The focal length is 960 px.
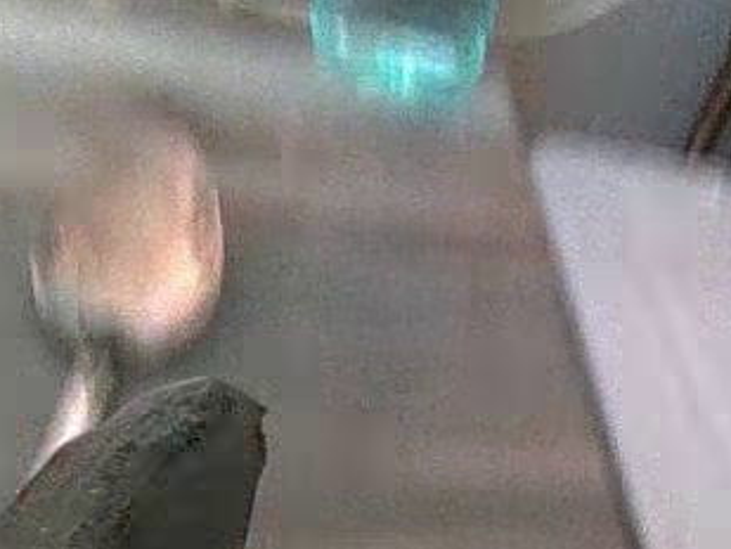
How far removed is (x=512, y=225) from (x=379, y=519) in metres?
0.138

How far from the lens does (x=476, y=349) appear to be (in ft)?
0.792

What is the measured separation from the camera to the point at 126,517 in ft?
0.232

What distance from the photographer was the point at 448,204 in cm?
30.2

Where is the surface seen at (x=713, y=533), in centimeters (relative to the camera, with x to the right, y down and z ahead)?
(7.8, 5.8, 20.3)

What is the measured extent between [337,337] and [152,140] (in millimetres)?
101

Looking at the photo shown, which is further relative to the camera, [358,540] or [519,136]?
[519,136]

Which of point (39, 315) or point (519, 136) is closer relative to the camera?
point (39, 315)

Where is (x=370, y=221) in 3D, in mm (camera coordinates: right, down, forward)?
(2, -15, 284)

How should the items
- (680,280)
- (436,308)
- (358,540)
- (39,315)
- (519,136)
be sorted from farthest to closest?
(519,136) > (680,280) > (436,308) > (39,315) > (358,540)

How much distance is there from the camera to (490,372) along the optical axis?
234 millimetres

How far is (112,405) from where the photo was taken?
7.83 inches

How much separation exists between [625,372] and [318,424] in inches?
3.62

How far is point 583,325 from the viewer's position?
0.267 metres

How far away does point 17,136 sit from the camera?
283 millimetres

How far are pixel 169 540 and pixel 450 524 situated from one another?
0.121m

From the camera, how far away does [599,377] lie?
0.807ft

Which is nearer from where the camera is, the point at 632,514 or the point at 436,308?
the point at 632,514

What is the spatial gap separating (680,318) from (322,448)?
0.439 ft

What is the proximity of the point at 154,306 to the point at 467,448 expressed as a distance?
0.080 meters

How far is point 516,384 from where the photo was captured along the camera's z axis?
0.232 meters

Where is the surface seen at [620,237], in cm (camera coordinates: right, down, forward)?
(8.7, -1.2, 31.8)

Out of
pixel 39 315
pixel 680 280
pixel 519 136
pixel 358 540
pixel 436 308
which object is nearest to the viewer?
pixel 358 540
